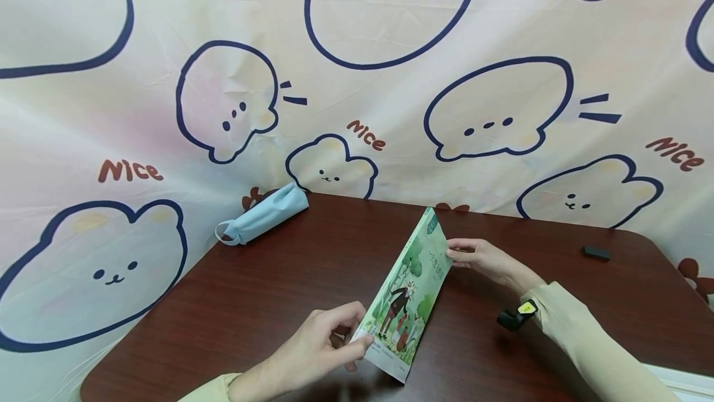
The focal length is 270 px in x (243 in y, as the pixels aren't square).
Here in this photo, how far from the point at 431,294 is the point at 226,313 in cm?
37.1

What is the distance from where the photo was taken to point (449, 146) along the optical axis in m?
0.607

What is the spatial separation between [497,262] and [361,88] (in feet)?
1.459

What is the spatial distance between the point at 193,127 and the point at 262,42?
24.3 cm

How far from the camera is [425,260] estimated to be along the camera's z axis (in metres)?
0.416

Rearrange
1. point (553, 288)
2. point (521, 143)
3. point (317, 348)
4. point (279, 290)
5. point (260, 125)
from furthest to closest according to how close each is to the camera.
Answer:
point (260, 125), point (521, 143), point (279, 290), point (553, 288), point (317, 348)

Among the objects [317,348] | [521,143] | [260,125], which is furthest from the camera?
[260,125]

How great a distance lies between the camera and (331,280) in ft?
1.766

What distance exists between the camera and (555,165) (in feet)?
1.906

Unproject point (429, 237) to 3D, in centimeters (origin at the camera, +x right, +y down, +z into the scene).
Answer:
(10.2, 6.1, 41.4)

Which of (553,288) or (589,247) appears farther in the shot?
(589,247)

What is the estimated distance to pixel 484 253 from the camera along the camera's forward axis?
18.24 inches

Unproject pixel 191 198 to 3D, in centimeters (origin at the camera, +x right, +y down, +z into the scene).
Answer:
(-33.8, -0.7, 52.5)

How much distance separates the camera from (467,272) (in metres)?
0.544

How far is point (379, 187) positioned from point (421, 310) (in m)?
0.389

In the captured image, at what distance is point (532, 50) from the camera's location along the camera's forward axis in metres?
0.458

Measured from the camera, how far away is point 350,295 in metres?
0.509

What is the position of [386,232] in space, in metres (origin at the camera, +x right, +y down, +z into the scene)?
(0.058, 0.086, 0.669)

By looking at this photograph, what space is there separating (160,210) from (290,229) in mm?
280

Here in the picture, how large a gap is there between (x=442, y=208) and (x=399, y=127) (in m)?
0.282

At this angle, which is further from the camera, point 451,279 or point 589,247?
point 589,247

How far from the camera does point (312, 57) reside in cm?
51.6

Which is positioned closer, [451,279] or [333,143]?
[451,279]
